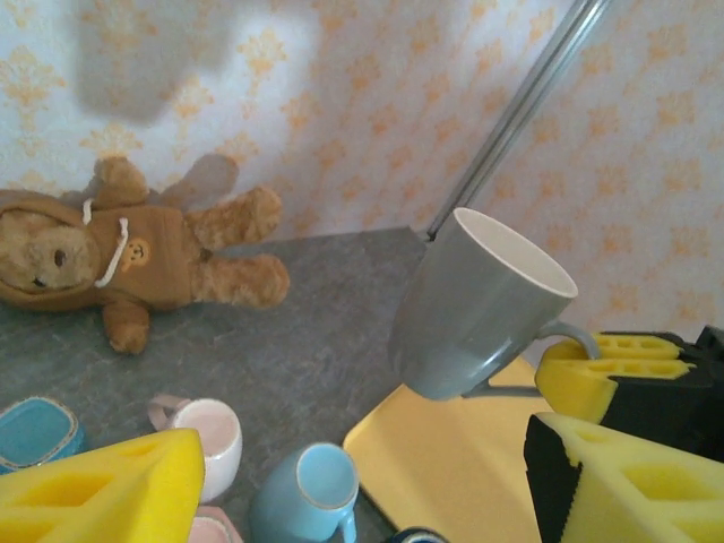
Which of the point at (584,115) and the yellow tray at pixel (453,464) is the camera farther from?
The point at (584,115) is deeper.
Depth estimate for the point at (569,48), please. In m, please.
0.702 metres, roughly.
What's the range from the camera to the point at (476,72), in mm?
Looks like 685 millimetres.
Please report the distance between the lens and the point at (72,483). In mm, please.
72 millimetres, roughly.
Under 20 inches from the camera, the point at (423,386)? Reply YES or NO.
YES
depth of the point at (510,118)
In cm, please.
It's 79.3 centimetres away.
